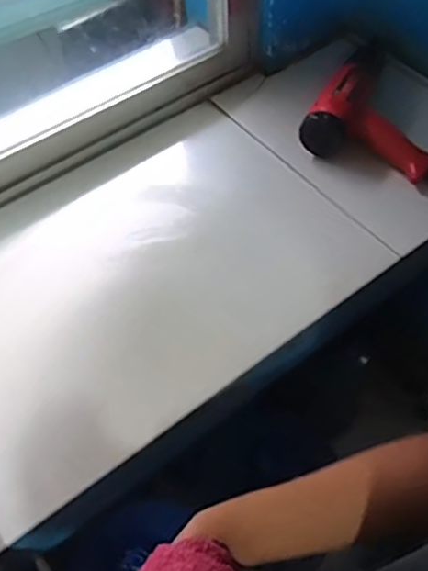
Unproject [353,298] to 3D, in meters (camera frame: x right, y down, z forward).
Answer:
(0.179, 0.017, 0.827)

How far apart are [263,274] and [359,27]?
46.5 cm

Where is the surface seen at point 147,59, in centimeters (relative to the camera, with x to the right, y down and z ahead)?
(-13.6, -46.4, 129.0)

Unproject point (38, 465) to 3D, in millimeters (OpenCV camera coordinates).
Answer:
(-189, 193, 701)

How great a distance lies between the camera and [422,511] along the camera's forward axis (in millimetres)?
486

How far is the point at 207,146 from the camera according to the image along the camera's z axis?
0.952 metres

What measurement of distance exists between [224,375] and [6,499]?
1.124 feet

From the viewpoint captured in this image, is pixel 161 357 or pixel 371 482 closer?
pixel 371 482

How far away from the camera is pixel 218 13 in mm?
985

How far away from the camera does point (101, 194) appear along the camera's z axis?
3.131 feet

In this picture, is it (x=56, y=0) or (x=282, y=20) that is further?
(x=282, y=20)

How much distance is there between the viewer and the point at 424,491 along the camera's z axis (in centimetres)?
48.5

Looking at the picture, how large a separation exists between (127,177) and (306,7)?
1.345 ft

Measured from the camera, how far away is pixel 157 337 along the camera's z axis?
0.895 m

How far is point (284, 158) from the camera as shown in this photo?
36.94 inches

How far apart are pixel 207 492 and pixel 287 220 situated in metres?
0.505

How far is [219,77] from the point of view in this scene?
101.8 centimetres

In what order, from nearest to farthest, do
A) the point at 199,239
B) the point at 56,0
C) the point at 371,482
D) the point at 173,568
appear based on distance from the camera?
the point at 173,568 < the point at 371,482 < the point at 56,0 < the point at 199,239

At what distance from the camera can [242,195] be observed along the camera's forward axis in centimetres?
89.3

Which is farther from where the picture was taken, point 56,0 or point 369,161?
point 369,161

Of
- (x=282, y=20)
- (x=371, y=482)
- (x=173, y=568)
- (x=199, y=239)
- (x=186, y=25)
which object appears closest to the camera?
(x=173, y=568)

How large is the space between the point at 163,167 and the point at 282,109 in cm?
22.1

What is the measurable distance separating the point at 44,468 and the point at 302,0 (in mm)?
794
